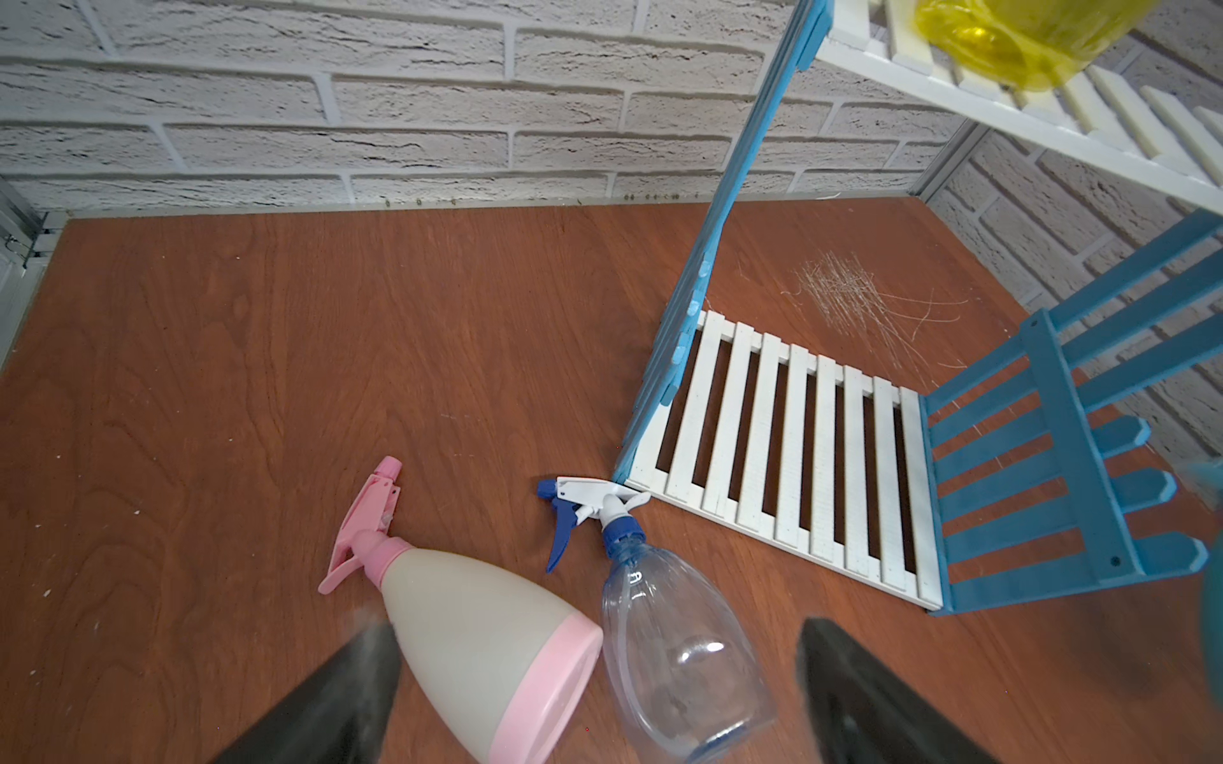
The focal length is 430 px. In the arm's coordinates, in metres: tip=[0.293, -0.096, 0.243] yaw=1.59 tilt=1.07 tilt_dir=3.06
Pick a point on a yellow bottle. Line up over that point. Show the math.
Yellow bottle: at (1029, 43)
Spot straight below the gripper: (550, 673)
Offset right in the picture ≈ 0.180 m
Offset up in the picture ≈ 0.214 m
Picture right, in the arm's axes = (cos(yaw), sin(yaw)) = (cos(1.59), sin(1.59)) = (-0.019, 1.000)
Picture up, in the arm's axes = (-sin(yaw), cos(yaw)) = (-1.000, -0.019)
Move = offset right × picture right + offset up × picture up = 0.180 × (-0.019, 1.000) + 0.214 × (-1.000, -0.019) = (-0.217, 0.176) m
New position = tip + move = (0.293, -0.096) + (-0.217, 0.176) = (0.076, 0.080) m
Length of the move = √((-0.217)² + 0.176²) = 0.279 m
Lined up already (within 0.02 m)? 0.279 ≥ 0.02, so no
